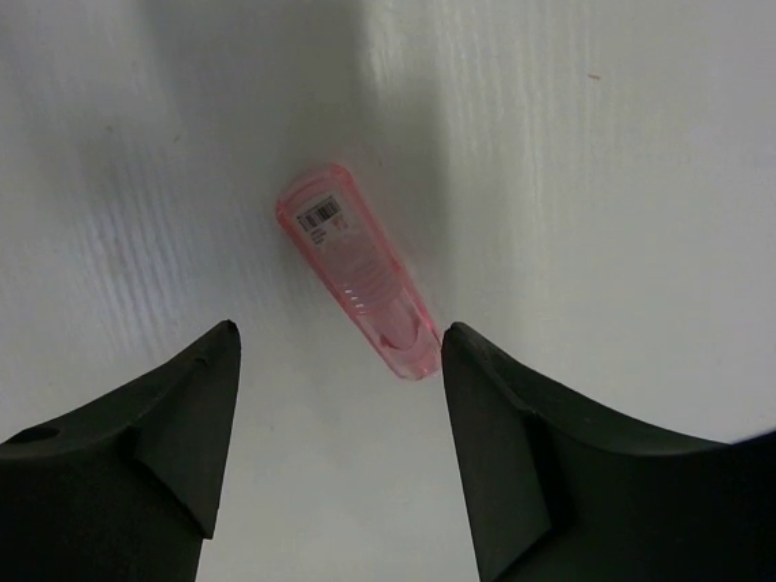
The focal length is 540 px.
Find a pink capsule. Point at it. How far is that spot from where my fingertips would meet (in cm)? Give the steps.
Where the fingertips would meet: pixel (340, 339), depth ≈ 14.9 cm
Pink capsule: pixel (323, 213), depth ≈ 16.6 cm
Ahead = object depth − fingertip depth = 16.6 − 14.9 = 1.7 cm
Right of the fingertips ≈ -0.6 cm
Down from the fingertips ≈ -3.6 cm
Total distance = √(ahead² + right² + down²) = √(1.7² + (-0.6)² + (-3.6)²) = 4.0 cm
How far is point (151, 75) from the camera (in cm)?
15.8
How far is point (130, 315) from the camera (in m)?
0.19
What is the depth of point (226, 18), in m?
0.15
